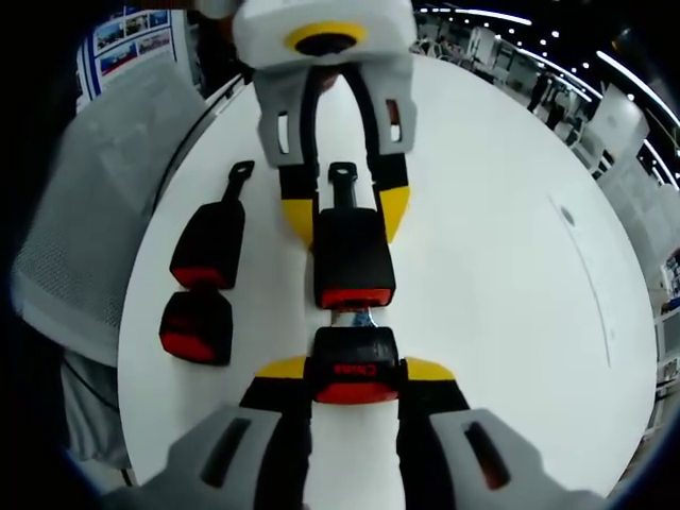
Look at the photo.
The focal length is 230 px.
Out of pixel (472, 108) and pixel (301, 371), which is closer in? Reply in plain English.
Answer:
Of pixel (472, 108) and pixel (301, 371), the one in front from the camera's view is pixel (301, 371).
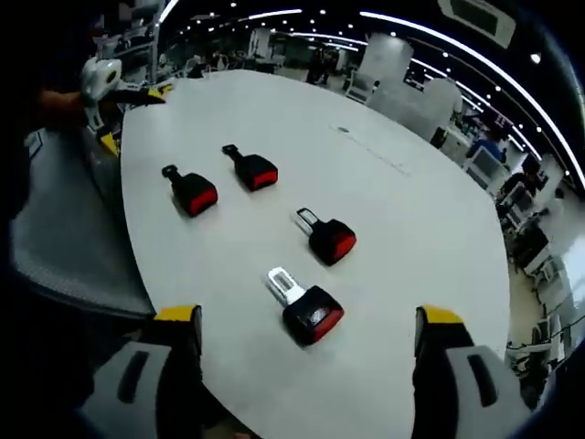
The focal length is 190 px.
Out of pixel (164, 174) and pixel (404, 153), which is closer in? Reply in plain English.
Answer:
Of pixel (164, 174) and pixel (404, 153), the one in front from the camera's view is pixel (164, 174).
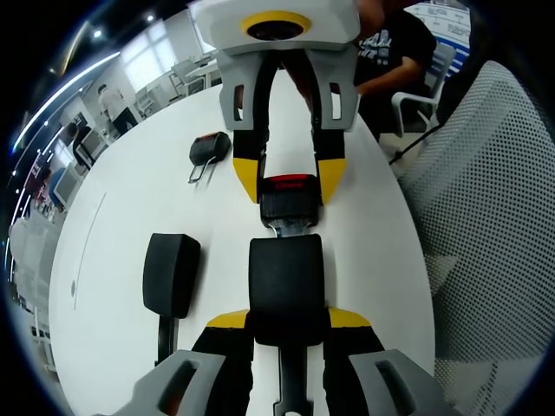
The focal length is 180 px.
Out of pixel (425, 150) and pixel (256, 100), which is closer in? Reply in plain English.
Answer:
Of pixel (425, 150) and pixel (256, 100), the one in front from the camera's view is pixel (256, 100).
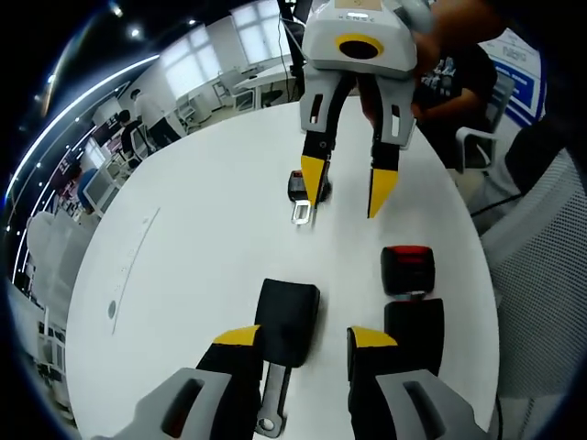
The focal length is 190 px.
Out of pixel (435, 290) and pixel (227, 304), which is closer in? Reply in plain English.
Answer:
Of pixel (435, 290) and pixel (227, 304), the one in front from the camera's view is pixel (435, 290).
